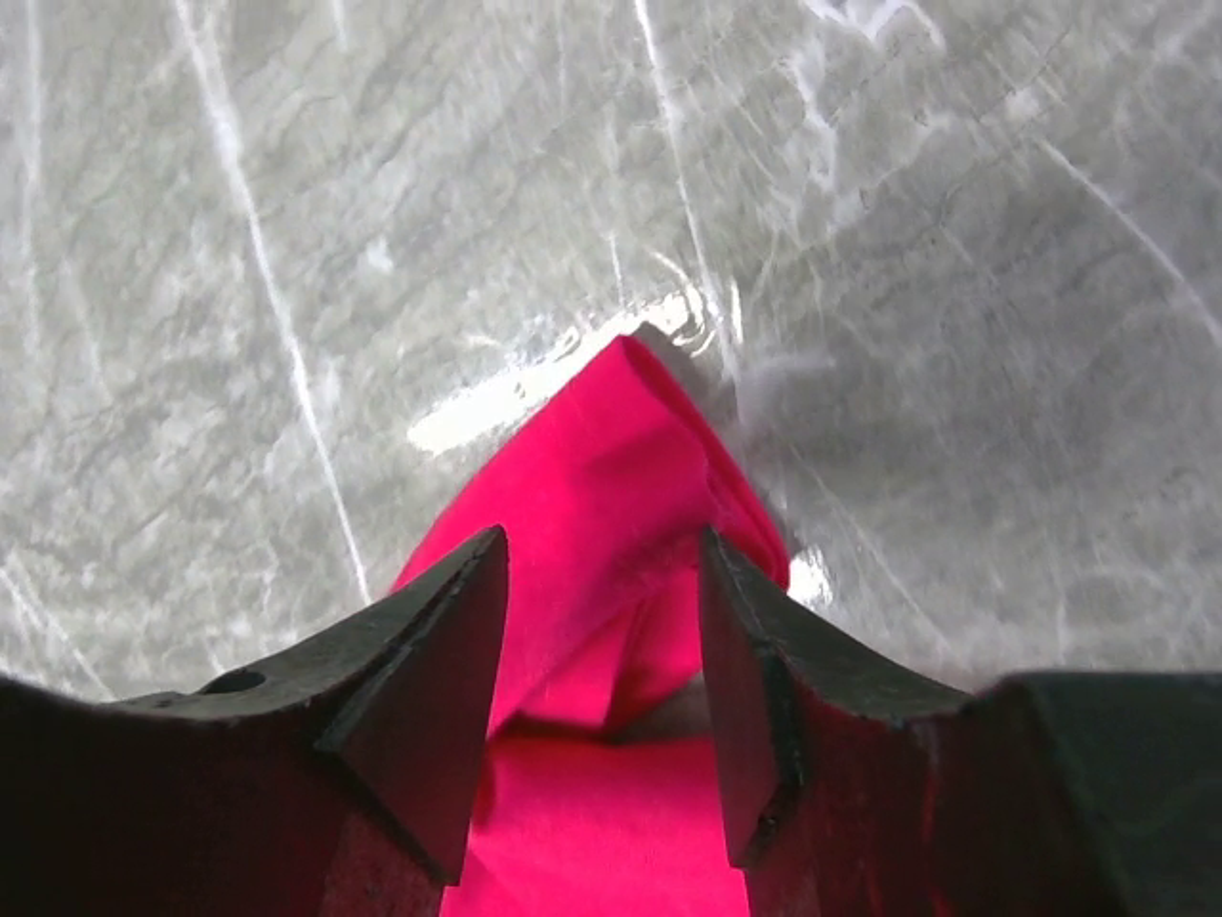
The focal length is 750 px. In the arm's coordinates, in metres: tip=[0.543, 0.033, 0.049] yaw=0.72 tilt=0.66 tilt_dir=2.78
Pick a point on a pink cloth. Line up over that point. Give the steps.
Pink cloth: pixel (604, 491)
Spot straight below the gripper: (624, 522)
Offset right in the image ≈ -0.005 m
Offset up in the image ≈ 0.005 m
Image right, in the arm's axes = (cos(yaw), sin(yaw)) = (cos(0.72), sin(0.72)) = (0.752, 0.659)
Image up, in the arm's axes = (-sin(yaw), cos(yaw)) = (-0.659, 0.752)
Move = offset right × image right + offset up × image up = -0.005 × (0.752, 0.659) + 0.005 × (-0.659, 0.752) = (-0.007, 0.000) m
Target = tip + move = (0.543, 0.033) + (-0.007, 0.000) = (0.536, 0.033) m
Length of the move = √((-0.007)² + 0.000²) = 0.007 m
Lined up to begin with (within 0.02 m)? 0.007 < 0.02, so yes
